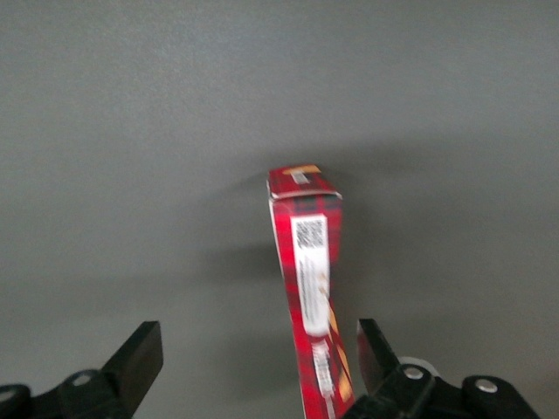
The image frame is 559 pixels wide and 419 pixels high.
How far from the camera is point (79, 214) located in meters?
0.290

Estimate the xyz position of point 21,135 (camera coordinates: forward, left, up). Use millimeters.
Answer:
(269, 208, 63)

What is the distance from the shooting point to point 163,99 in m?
0.266

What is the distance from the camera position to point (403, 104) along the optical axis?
276mm

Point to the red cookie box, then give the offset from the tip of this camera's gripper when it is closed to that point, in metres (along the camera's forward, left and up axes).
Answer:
(307, 288), offset (0.041, -0.028, 0.008)

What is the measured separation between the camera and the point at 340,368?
22.8cm

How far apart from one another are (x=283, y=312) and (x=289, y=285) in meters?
0.130

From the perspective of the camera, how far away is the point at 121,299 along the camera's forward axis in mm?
315

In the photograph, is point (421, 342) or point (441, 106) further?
point (421, 342)

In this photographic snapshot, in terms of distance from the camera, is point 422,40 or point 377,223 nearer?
point 422,40

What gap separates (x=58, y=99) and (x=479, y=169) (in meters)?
0.352

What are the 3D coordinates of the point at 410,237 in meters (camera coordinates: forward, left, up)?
(0.310, -0.117, -0.022)

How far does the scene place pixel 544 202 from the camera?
0.306 meters

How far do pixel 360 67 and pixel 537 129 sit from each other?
16.3 cm

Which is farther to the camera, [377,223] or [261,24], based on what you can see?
[377,223]

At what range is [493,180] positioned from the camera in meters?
0.298

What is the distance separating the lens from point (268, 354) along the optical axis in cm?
34.0

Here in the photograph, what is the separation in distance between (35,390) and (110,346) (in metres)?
0.092
